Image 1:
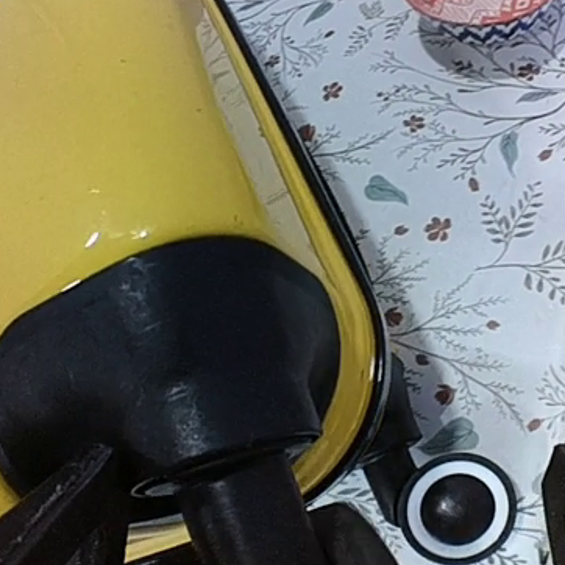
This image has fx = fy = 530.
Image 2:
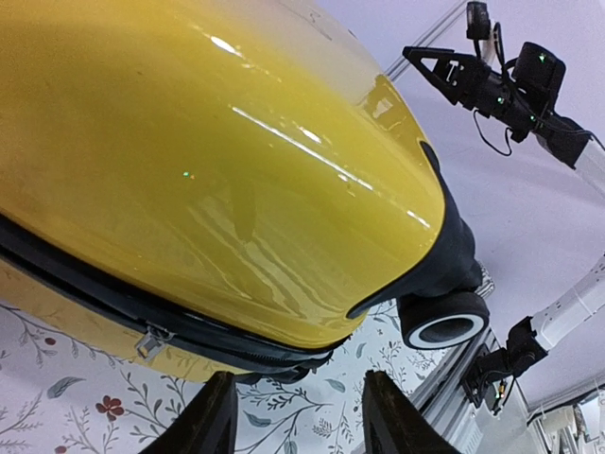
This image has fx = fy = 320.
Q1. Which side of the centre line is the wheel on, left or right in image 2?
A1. right

